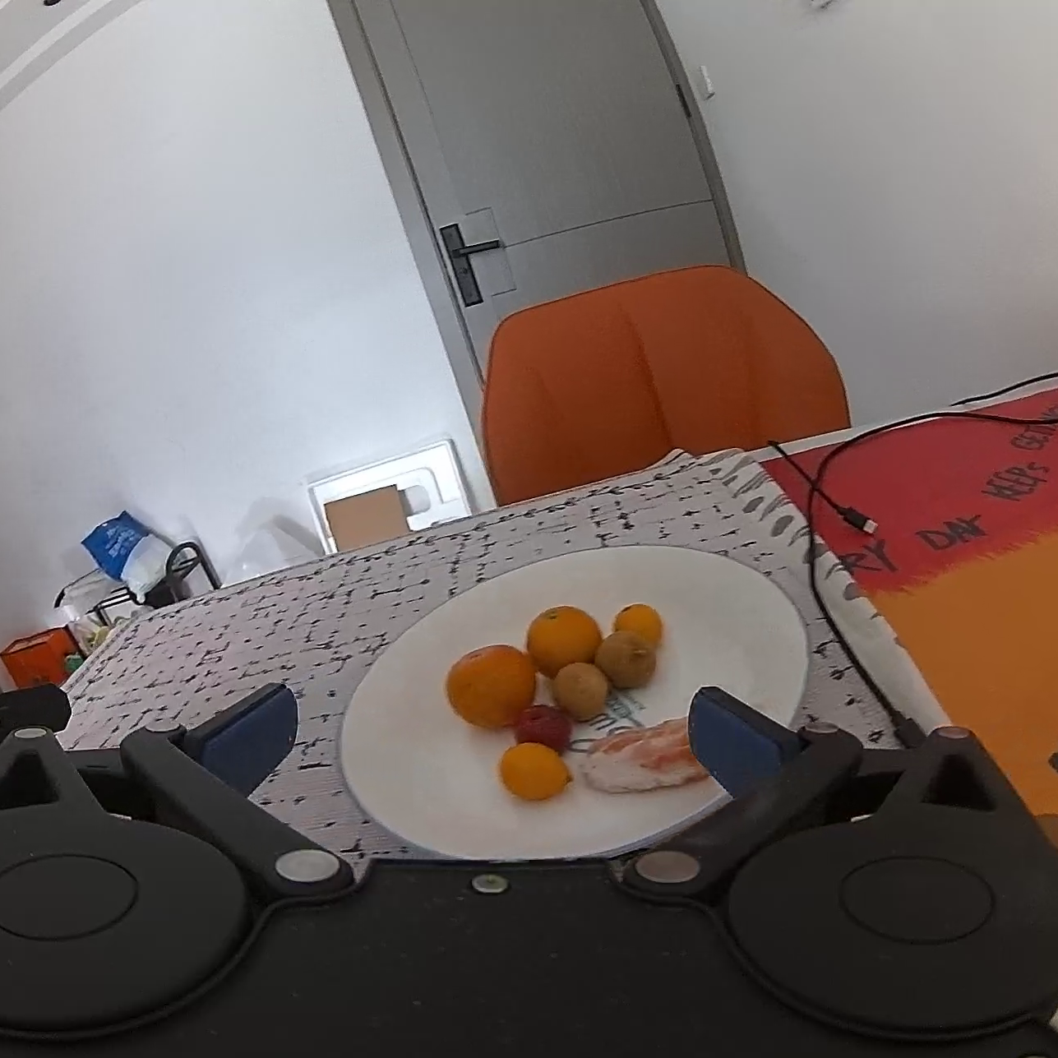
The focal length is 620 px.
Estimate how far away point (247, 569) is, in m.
1.68
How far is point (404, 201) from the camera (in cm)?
145.9
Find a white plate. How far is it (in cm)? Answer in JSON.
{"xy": [718, 593], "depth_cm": 27.8}
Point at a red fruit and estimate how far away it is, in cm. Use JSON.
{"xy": [542, 727], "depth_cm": 24.3}
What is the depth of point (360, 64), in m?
1.29
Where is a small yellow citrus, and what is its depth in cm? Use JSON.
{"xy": [533, 771], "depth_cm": 22.4}
